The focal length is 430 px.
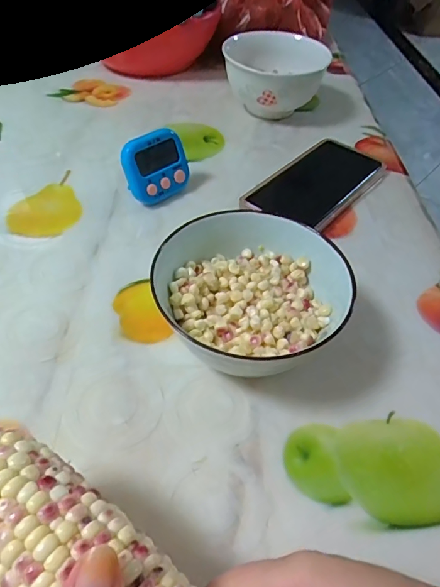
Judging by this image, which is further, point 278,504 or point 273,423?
point 273,423

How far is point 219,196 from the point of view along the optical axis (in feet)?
1.40

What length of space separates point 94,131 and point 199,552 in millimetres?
449

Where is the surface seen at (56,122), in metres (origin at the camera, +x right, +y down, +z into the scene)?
(-0.194, -0.203, 0.512)

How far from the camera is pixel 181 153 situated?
0.41 metres

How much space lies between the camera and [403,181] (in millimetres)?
453

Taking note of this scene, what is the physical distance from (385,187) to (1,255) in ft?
1.21

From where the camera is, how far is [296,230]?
0.30m

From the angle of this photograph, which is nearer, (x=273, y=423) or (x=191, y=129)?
(x=273, y=423)

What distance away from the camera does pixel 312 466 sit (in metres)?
0.25

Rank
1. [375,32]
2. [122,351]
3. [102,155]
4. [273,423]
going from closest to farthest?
1. [273,423]
2. [122,351]
3. [102,155]
4. [375,32]

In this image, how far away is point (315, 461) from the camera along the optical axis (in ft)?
0.84

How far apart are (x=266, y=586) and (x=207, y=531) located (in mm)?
69

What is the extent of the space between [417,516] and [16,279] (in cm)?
31.8

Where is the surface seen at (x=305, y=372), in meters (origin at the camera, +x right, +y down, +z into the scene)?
(0.059, 0.054, 0.295)

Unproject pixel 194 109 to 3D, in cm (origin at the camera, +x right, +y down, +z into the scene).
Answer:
(-3.2, -22.9, 53.7)

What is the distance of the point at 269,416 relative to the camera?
0.27 meters

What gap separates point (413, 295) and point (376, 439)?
13.5 centimetres

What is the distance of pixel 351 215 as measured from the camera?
0.41 meters

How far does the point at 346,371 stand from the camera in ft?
0.98

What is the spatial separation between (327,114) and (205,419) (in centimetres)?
43.2

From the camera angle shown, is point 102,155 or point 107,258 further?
point 102,155

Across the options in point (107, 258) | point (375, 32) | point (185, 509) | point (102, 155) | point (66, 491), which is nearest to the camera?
point (66, 491)
